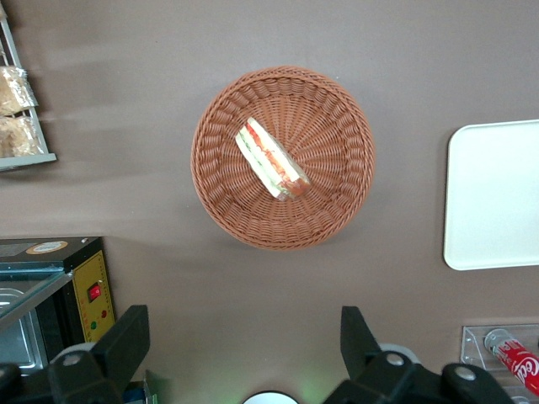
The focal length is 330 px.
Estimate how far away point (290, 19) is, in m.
0.524
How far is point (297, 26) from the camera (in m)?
0.526
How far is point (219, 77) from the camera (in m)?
0.547
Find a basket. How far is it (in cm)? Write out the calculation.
Location: (300, 105)
Edges: (191, 158), (374, 158)
Apparent size = 374 − 191 = 183 px
True size ≈ 29.2 cm
Distance from the camera = focal length × true size ÷ apparent size = 330 × 29.2 ÷ 183 = 52.7 cm
